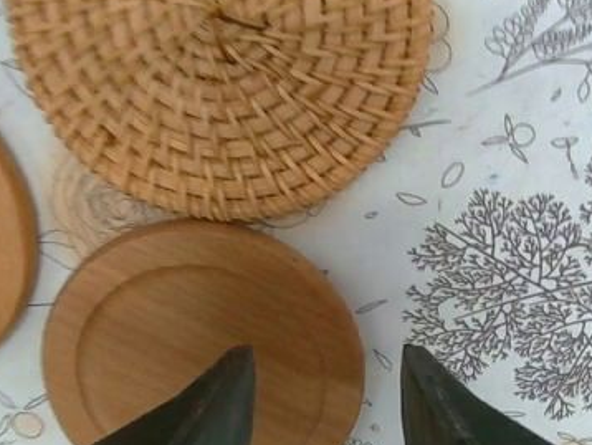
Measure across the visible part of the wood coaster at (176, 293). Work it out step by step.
True span ≈ 8.8 cm
Edges: (57, 300), (360, 407)
Apparent span = √((360 − 57)² + (407 − 300)²) = 321 px
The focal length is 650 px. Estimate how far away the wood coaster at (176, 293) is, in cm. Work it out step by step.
Distance from the camera = focal length × true span ÷ apparent span = 650 × 8.8 ÷ 321 = 17.8 cm
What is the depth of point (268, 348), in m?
0.178
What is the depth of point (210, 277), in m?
0.171
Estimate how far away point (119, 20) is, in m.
0.150
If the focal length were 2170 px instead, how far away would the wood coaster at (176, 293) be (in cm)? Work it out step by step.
Distance from the camera = focal length × true span ÷ apparent span = 2170 × 8.8 ÷ 321 = 59.5 cm
